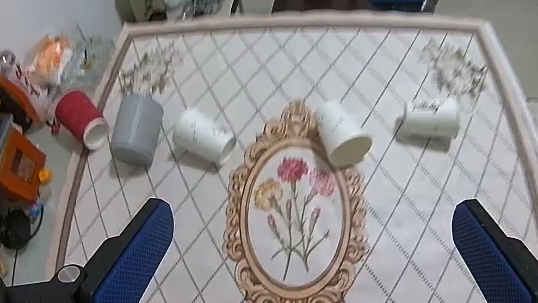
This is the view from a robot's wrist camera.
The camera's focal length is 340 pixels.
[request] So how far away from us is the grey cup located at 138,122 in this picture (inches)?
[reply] 19.7 inches
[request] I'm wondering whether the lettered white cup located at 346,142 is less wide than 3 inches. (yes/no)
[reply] yes
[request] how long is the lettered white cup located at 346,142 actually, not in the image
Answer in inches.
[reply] 4.2 inches
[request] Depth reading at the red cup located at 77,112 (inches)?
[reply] 20.4 inches
